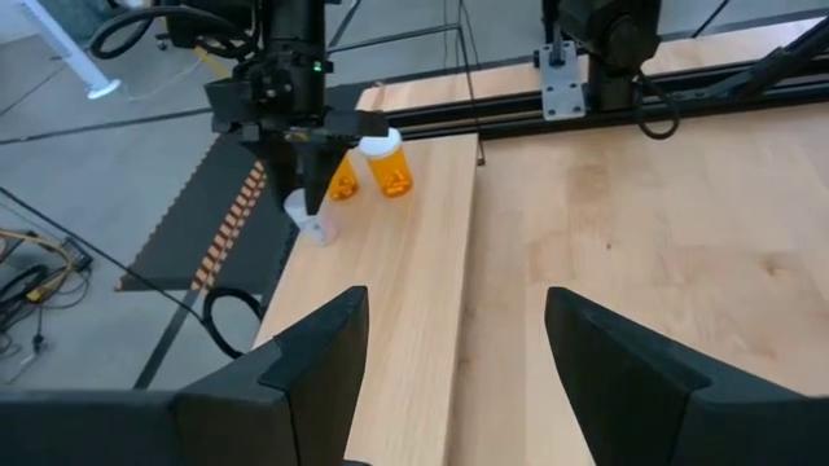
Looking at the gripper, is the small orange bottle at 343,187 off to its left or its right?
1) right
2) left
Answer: 2) left
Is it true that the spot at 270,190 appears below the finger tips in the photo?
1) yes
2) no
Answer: 2) no
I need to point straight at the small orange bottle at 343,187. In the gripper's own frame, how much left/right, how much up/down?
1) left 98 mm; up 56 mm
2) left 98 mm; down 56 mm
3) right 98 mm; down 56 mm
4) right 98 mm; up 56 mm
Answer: 2) left 98 mm; down 56 mm
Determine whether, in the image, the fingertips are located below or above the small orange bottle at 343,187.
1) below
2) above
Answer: 1) below
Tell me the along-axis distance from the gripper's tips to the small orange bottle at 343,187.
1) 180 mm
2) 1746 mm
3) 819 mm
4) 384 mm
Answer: 4) 384 mm
